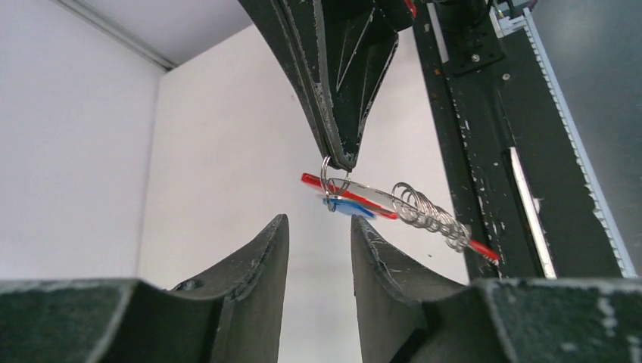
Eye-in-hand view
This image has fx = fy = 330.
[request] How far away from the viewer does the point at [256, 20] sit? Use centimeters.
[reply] about 15.4 cm
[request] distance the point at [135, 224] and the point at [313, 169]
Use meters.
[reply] about 0.499 m
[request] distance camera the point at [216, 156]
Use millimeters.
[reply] about 726 mm
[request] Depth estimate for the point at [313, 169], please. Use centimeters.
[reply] about 58.6 cm
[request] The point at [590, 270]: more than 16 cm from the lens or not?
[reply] yes
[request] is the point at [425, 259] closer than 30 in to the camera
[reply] yes
